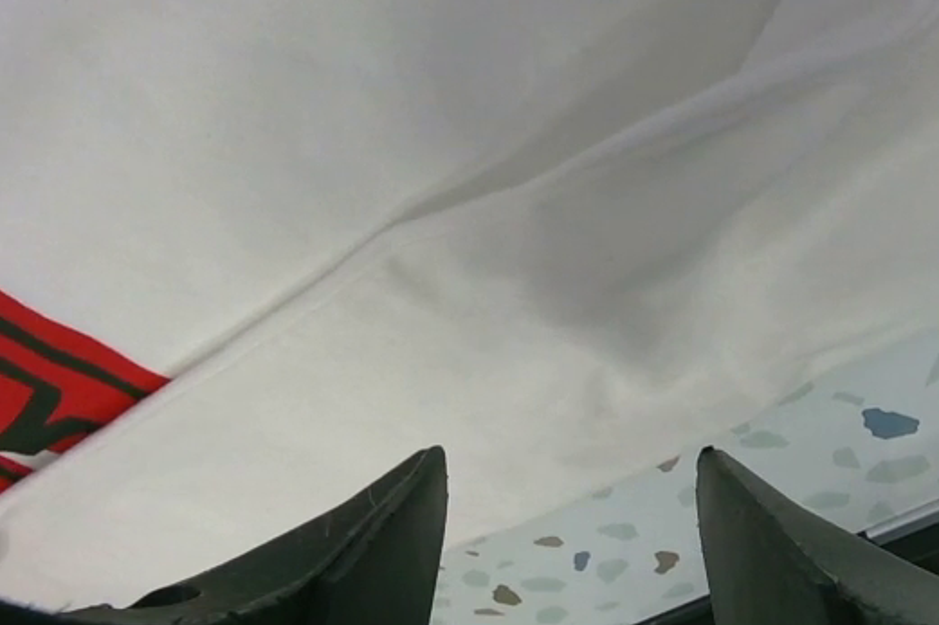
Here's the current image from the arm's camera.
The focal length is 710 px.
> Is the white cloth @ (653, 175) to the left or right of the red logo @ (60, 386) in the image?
Right
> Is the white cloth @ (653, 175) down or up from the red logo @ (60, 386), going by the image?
Up
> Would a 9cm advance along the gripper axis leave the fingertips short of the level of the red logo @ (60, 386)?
No
